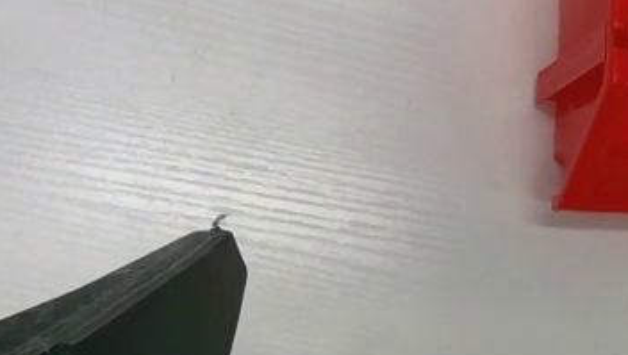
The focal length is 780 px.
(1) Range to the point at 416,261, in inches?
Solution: about 12.5 in
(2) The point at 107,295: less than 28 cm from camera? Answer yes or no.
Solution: yes
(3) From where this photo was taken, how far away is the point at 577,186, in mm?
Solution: about 292 mm
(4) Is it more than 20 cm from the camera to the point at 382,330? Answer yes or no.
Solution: yes
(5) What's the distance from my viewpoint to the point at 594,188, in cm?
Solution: about 29.3 cm
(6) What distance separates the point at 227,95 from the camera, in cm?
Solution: about 32.0 cm
